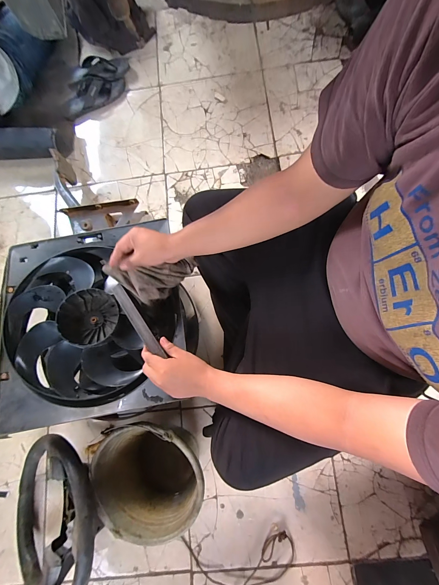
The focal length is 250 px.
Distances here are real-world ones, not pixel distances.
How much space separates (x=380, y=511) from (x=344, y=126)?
81.7 centimetres

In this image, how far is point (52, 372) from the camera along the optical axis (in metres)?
0.551

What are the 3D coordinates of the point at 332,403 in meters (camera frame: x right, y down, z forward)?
(0.170, 0.169, 0.352)

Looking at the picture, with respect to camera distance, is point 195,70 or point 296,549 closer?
point 296,549

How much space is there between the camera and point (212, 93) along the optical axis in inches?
39.95

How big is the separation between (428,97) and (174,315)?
0.631 metres

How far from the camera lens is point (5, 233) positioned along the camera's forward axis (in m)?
0.926

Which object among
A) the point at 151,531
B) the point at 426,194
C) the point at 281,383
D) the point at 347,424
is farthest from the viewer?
the point at 151,531

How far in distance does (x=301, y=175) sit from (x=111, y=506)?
74.6 cm

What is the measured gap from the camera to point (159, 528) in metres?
0.493

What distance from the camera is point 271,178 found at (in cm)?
44.2

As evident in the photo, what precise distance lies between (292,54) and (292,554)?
5.089 feet

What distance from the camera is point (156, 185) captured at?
0.952 m

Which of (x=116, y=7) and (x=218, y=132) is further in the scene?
(x=218, y=132)

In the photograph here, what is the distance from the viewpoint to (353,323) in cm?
37.9

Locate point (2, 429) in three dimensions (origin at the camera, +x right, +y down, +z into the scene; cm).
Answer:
(-43.0, 28.1, 50.8)

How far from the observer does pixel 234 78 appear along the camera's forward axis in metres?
1.023

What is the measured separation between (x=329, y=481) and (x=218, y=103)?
127.4cm

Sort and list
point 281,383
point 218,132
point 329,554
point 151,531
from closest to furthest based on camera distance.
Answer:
point 281,383, point 151,531, point 329,554, point 218,132

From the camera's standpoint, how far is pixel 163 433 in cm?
52.6

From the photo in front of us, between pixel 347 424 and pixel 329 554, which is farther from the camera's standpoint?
pixel 329 554

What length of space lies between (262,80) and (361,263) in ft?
3.118

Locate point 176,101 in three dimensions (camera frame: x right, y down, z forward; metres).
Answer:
(-0.150, -0.691, 1.038)
